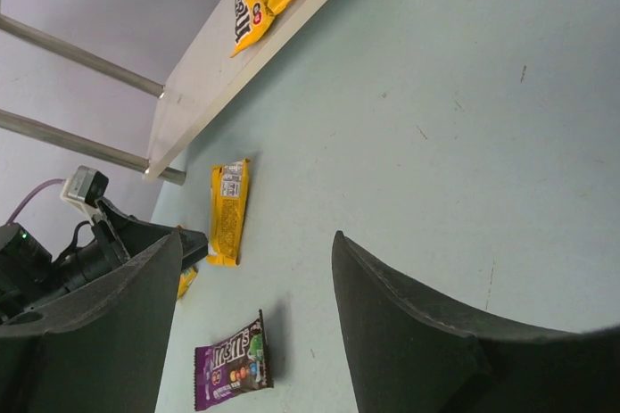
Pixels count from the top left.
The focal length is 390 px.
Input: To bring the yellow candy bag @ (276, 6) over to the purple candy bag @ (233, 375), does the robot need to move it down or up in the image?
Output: down
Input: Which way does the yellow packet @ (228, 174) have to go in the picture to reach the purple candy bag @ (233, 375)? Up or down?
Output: down
